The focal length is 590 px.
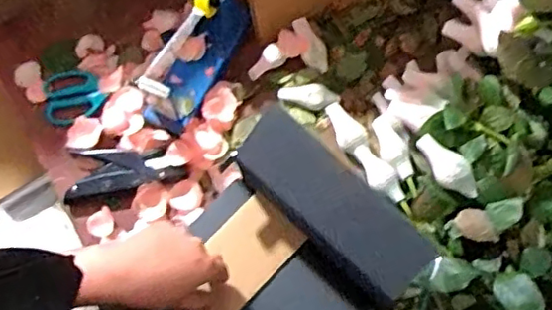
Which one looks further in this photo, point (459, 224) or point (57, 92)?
point (57, 92)

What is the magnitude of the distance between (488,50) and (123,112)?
1.550 ft

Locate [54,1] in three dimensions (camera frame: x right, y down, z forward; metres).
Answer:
(-0.318, -0.221, 0.867)

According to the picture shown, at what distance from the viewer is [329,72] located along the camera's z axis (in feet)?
2.725

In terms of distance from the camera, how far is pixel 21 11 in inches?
33.54

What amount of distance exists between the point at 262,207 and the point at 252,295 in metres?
0.099

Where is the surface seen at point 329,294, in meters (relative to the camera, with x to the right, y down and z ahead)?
(0.058, 0.152, 0.645)

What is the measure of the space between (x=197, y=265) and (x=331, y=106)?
30.7cm

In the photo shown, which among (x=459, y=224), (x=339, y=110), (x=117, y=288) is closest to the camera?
(x=117, y=288)

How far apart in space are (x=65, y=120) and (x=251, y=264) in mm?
343

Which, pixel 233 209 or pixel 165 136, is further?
pixel 165 136

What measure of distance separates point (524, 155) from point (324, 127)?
268mm

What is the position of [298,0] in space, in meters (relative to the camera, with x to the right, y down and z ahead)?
(0.032, -0.214, 0.822)

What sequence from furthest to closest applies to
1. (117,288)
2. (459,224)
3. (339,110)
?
(339,110) → (459,224) → (117,288)

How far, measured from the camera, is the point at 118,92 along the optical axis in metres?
0.821

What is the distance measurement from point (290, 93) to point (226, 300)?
0.304m

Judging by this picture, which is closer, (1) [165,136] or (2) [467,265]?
(2) [467,265]

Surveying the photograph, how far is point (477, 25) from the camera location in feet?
2.238

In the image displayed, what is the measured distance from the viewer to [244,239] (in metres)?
0.675

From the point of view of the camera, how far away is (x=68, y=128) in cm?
81.3

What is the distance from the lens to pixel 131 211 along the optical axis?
2.527 feet

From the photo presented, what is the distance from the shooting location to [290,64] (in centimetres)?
84.2

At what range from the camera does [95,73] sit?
836 mm
